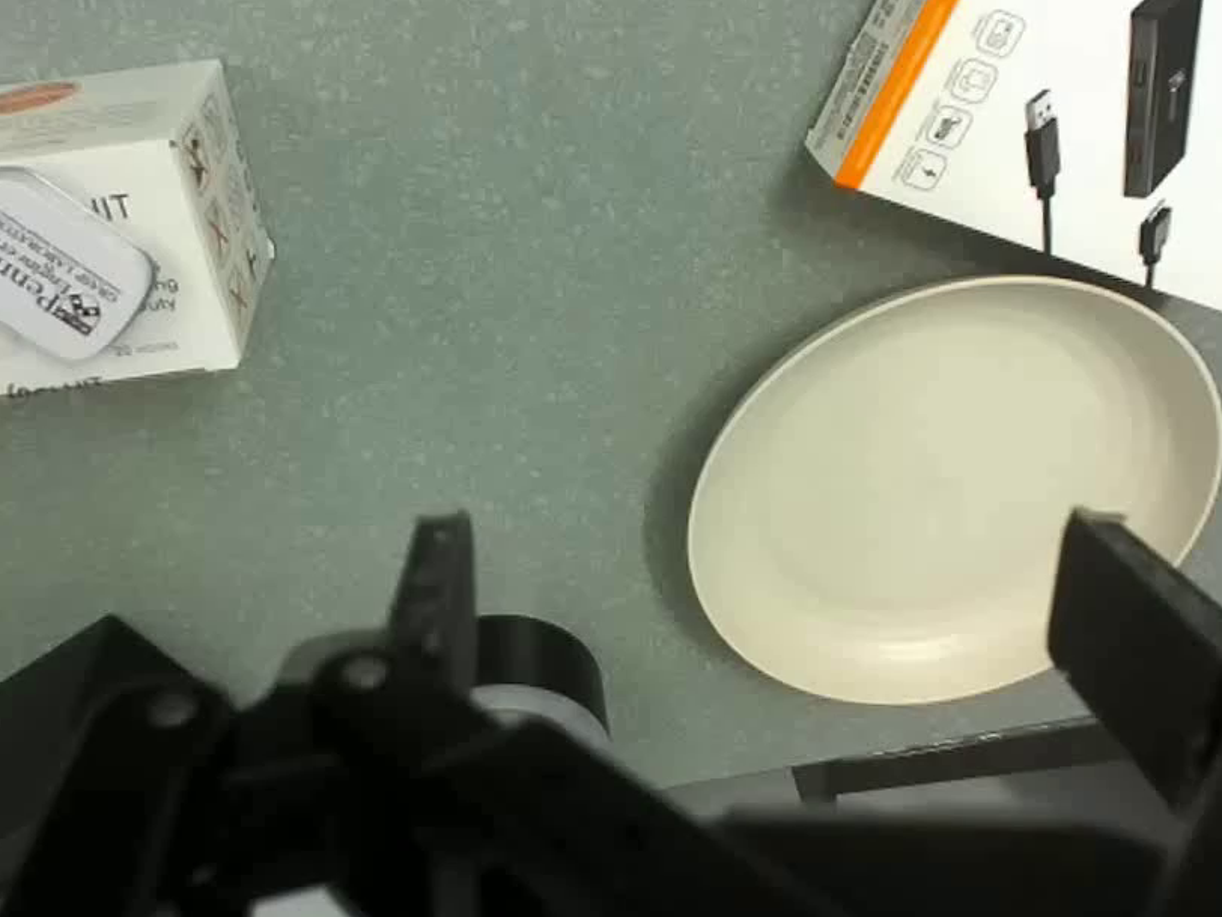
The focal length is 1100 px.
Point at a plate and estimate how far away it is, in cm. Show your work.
Position in the image: (1000, 399)
Opposite edges: (742, 654), (1157, 315)
Span in pixels = √((1157 − 742)² + (654 − 315)²) = 536 px
Actual span ≈ 24.9 cm
Distance = focal length × actual span ÷ span in pixels = 1100 × 24.9 ÷ 536 = 51.1 cm
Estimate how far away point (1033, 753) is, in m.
0.76
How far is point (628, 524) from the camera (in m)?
0.56
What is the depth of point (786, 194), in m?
0.47
